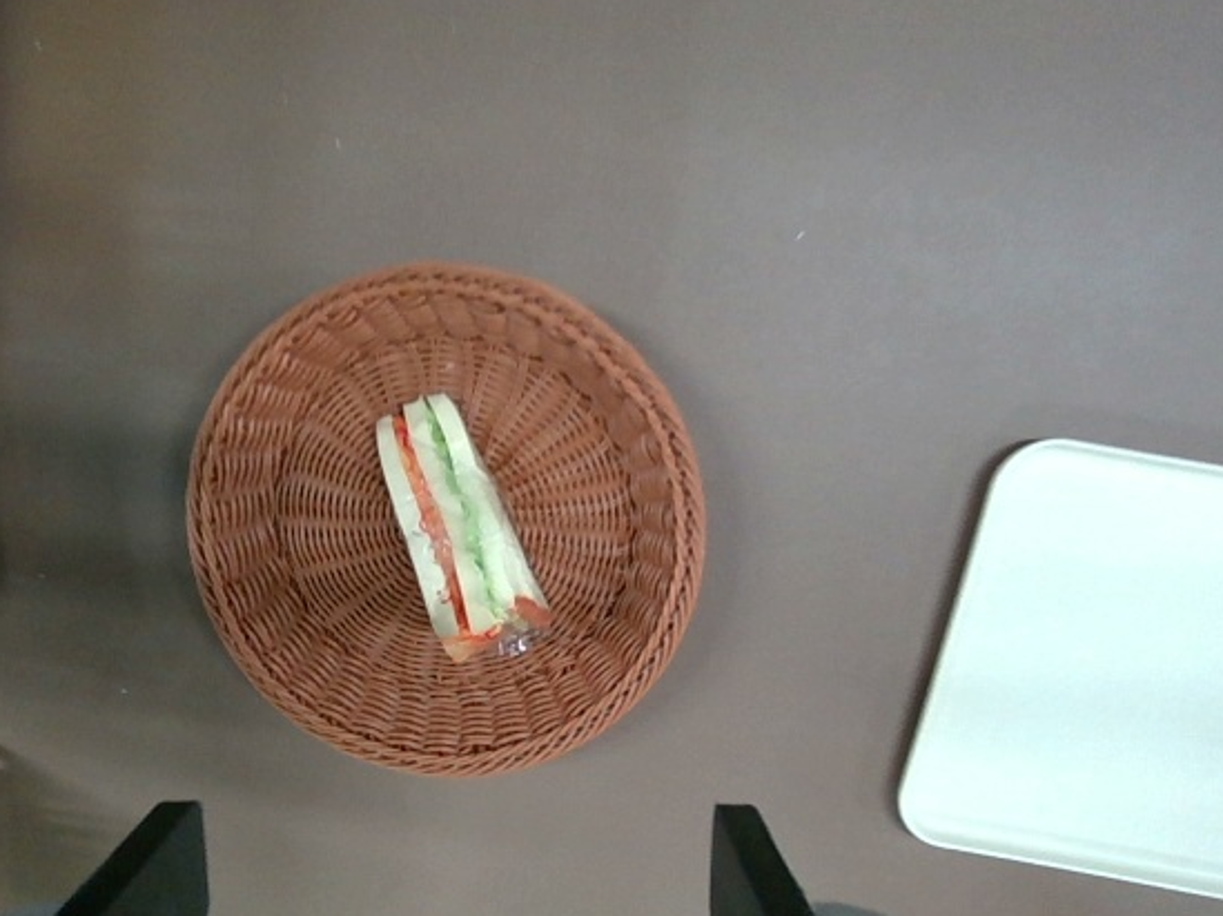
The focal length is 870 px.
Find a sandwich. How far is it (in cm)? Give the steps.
Position in the image: (486, 605)
Endpoints: (409, 552), (505, 509)
Size in the image = √((505 - 409)² + (552 - 509)²) = 105 px
Physical size ≈ 5.8 cm
Depth = focal length · physical size / size in the image = 870 · 5.8 / 105 = 48.1 cm
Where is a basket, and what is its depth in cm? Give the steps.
Position in the image: (575, 426)
Endpoints: (188, 519), (702, 519)
Size in the image = 702 - 188 = 514 px
Physical size ≈ 29.1 cm
Depth = focal length · physical size / size in the image = 870 · 29.1 / 514 = 49.3 cm
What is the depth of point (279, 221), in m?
0.497
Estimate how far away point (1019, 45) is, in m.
0.449
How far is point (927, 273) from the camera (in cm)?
47.7
